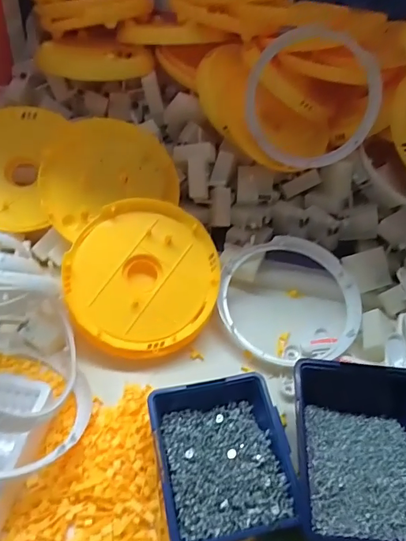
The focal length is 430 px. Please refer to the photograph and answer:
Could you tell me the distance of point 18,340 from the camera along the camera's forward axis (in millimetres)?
510

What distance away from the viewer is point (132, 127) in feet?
2.026

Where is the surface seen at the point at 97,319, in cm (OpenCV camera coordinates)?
(-12.5, 5.7, 50.8)

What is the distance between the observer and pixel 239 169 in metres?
0.667

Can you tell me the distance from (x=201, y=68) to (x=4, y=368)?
0.504 meters

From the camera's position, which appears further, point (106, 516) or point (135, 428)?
point (135, 428)

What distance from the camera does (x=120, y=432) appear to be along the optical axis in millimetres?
444

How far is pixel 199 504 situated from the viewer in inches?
15.01

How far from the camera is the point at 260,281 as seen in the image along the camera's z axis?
598mm

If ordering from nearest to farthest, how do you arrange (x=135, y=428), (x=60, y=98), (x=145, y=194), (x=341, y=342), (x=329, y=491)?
(x=329, y=491)
(x=135, y=428)
(x=341, y=342)
(x=145, y=194)
(x=60, y=98)

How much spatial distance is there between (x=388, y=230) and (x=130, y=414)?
42.4 centimetres

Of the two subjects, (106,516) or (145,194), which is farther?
(145,194)

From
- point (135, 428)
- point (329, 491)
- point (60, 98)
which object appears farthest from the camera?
point (60, 98)

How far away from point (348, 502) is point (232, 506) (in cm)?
10.4

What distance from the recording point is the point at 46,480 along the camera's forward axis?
1.351 feet

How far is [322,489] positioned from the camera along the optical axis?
0.391 metres

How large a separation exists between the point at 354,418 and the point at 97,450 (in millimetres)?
274

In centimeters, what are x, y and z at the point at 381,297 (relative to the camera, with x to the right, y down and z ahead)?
(24.6, 3.8, 59.5)

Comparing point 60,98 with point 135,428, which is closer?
point 135,428

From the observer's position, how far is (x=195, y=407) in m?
0.449

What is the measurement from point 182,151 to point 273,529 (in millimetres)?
484

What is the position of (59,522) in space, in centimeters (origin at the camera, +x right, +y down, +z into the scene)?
(-12.9, 22.6, 38.7)

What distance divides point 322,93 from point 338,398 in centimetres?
49.8
